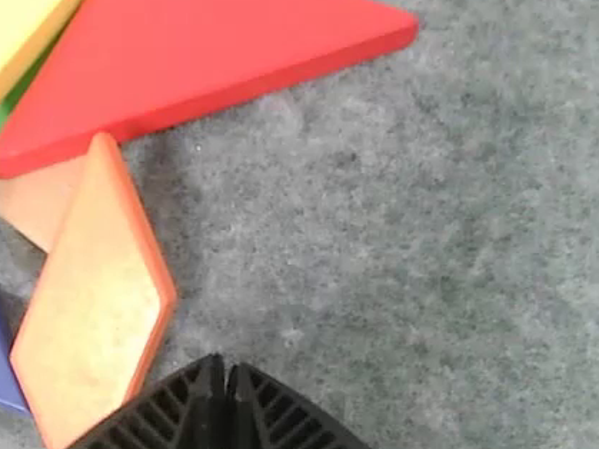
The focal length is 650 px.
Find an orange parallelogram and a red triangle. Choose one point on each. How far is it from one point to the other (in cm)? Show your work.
Orange parallelogram: pixel (105, 298), depth: about 12.5 cm
Red triangle: pixel (190, 26), depth: about 13.9 cm
Offset in the image plane: about 5.9 cm
Depth offset = 13.9 - 12.5 = 1.4 cm
Straight-line distance = sqrt(offset in the image plane^2 + depth offset^2) = sqrt(5.9^2 + 1.4^2) = 6.1 cm
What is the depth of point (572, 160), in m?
0.14
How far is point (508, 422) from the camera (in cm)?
13.8
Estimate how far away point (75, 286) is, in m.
0.13
